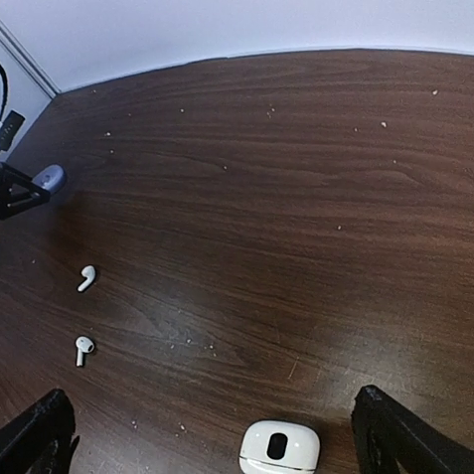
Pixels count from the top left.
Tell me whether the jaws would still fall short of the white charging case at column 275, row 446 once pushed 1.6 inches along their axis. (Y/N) Y
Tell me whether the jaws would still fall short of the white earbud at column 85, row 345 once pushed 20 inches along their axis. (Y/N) N
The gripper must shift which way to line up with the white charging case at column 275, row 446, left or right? right
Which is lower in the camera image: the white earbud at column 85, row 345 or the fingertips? the fingertips
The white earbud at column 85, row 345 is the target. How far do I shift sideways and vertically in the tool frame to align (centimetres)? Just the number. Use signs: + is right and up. [-12.5, -14.1]
